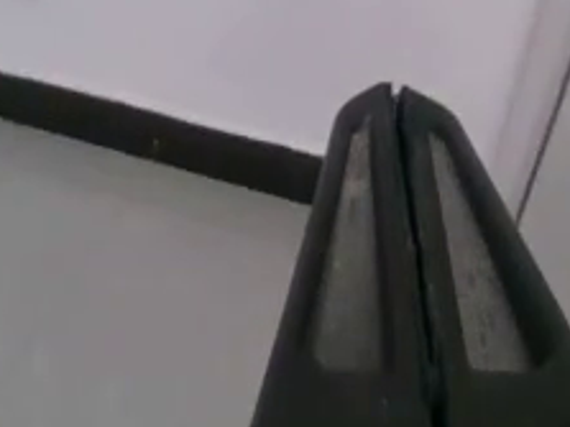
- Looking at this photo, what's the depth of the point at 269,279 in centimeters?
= 67.0
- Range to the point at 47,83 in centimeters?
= 72.4
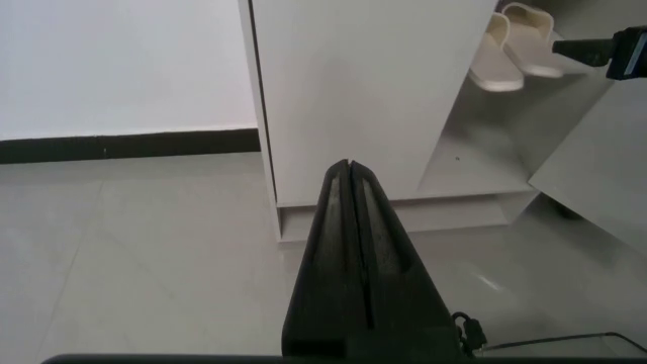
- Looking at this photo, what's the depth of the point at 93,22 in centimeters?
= 40.5
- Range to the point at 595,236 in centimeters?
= 52.4
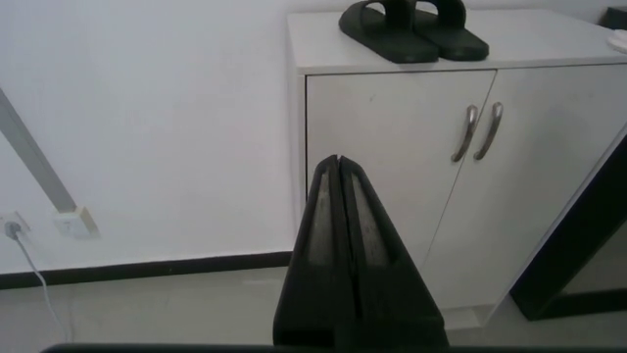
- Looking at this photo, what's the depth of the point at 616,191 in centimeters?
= 44.9
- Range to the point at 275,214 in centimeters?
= 65.5
